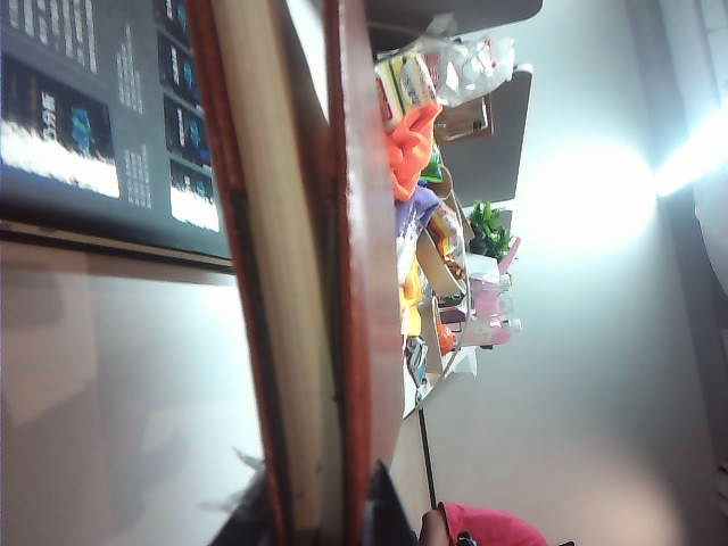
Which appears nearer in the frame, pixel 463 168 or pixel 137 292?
pixel 137 292

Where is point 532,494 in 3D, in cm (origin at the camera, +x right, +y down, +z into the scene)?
(138.7, 192.0, 452.8)

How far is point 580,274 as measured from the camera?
176.74 inches

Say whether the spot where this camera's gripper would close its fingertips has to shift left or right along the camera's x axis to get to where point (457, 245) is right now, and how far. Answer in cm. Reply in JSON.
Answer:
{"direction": "right", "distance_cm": 17.6}

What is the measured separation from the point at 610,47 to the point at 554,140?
927 mm

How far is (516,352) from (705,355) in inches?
62.45

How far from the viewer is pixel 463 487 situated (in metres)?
4.587

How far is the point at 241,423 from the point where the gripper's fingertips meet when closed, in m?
0.276

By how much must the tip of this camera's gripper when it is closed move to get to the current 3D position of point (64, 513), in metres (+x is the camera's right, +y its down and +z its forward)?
(-0.114, 0.057, 0.110)

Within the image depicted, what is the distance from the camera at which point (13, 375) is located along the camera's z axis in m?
0.192

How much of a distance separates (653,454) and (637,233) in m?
1.897

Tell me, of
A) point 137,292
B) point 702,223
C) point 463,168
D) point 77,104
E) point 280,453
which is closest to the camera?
point 280,453

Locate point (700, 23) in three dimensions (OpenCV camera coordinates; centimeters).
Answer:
(244.6, -188.5, 386.3)

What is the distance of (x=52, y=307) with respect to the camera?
0.214 metres

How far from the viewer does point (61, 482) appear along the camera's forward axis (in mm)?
206

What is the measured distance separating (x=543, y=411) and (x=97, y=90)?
4746 millimetres

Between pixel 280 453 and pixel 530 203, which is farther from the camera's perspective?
pixel 530 203

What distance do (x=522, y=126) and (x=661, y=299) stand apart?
369.4 centimetres

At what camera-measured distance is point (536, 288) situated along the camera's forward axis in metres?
4.512

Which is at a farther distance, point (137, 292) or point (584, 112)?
point (584, 112)

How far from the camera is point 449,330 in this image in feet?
3.845

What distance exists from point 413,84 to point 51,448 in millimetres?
785

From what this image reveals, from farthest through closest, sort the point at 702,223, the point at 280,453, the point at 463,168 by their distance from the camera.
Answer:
the point at 702,223 > the point at 463,168 > the point at 280,453

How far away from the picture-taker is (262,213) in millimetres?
74

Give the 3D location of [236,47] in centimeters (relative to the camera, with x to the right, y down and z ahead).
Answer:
(-2.0, -3.2, 7.4)

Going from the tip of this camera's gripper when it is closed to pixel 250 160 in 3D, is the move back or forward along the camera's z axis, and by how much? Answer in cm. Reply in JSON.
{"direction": "back", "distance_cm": 2.1}

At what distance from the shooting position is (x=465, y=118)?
1.011 metres
